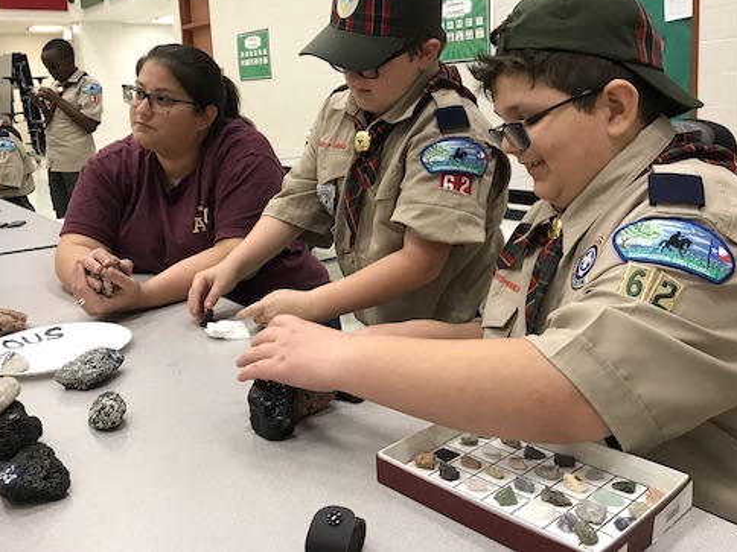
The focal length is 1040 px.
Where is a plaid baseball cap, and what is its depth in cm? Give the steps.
Position in the image: (594, 34)
Edges: (518, 3), (704, 104)
Span in pixels = √((704 − 518)² + (104 − 3)²) = 212 px
True span ≈ 24.3 cm
Depth = focal length × true span / span in pixels = 1040 × 24.3 / 212 = 119.2 cm
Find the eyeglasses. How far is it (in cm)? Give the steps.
Position in the image: (526, 122)
Edges: (492, 142), (602, 87)
Span in pixels = √((602 − 492)² + (142 − 87)²) = 123 px
True span ≈ 14.6 cm
Depth = focal length × true span / span in pixels = 1040 × 14.6 / 123 = 123.4 cm
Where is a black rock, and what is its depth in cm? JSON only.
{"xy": [31, 475], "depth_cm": 110.8}
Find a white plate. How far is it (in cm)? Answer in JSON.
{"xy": [47, 345], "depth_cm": 154.5}
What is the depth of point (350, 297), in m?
1.566
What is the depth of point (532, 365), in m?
1.046
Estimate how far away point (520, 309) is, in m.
1.313
